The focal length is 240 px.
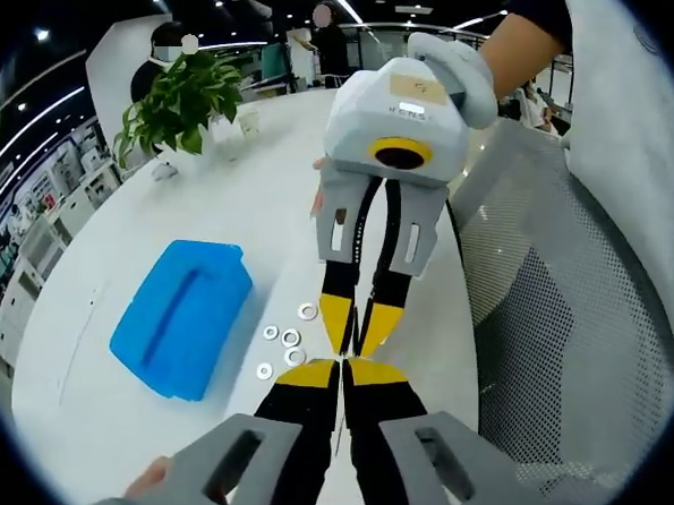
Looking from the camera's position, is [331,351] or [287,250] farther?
[287,250]

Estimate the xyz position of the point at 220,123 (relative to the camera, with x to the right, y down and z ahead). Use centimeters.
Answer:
(-61.0, -66.9, 100.9)

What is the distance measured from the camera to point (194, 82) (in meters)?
0.370

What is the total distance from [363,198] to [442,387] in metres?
0.164

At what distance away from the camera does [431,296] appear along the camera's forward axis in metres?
0.228

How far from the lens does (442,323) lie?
205 mm

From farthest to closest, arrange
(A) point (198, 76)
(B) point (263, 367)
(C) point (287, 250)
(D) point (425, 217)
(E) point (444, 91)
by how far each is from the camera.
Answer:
(A) point (198, 76) → (C) point (287, 250) → (B) point (263, 367) → (D) point (425, 217) → (E) point (444, 91)

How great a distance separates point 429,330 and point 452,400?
71 mm

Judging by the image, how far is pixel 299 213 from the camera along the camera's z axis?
0.351 m

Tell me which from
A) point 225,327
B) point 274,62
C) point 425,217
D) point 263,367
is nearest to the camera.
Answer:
point 425,217

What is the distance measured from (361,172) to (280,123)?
766mm

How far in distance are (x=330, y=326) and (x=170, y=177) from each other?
72.6 cm

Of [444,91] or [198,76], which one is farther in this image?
[198,76]

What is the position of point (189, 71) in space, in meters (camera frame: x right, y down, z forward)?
(-0.368, -0.449, 0.378)

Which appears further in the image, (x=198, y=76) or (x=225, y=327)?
(x=198, y=76)

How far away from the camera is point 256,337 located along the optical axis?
0.216 meters

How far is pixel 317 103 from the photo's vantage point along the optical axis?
3.120 feet

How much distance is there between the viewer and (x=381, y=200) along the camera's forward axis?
13.83 inches

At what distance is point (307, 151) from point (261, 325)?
429 millimetres

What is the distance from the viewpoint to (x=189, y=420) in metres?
0.153

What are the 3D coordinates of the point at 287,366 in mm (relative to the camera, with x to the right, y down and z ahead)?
(-45, 102, 194)

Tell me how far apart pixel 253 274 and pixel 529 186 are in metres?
0.347

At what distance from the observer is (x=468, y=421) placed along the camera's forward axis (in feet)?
0.446
